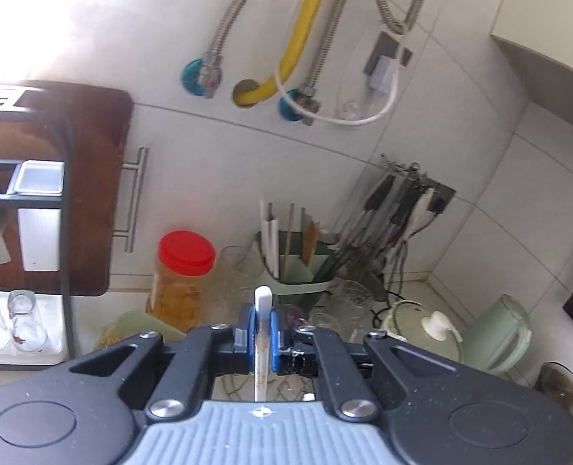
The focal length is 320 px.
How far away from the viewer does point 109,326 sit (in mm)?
412

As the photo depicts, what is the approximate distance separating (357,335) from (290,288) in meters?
0.148

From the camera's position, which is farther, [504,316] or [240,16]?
[504,316]

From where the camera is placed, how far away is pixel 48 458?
0.111ft

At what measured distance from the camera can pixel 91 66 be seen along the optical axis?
31.4cm

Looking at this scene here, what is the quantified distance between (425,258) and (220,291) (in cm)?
78.8

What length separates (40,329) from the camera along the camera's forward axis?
1.210 feet

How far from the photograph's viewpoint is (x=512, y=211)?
91.1 cm

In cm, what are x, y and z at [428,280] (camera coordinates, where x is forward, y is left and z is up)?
(116.4, -55.1, -18.1)

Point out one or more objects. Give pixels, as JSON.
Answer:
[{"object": "white chopstick", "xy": [263, 311]}]

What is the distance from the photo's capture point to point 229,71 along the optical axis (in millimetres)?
411

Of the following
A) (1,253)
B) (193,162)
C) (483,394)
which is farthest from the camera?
(193,162)

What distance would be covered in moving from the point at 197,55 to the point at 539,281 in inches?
43.72

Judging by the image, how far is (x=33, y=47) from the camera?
0.255 m

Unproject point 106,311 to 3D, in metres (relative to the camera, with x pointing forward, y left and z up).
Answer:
(0.498, 0.317, -0.140)

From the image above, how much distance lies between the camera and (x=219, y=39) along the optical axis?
354mm

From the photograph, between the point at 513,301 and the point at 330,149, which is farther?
the point at 513,301

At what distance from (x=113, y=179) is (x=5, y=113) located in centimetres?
21.6
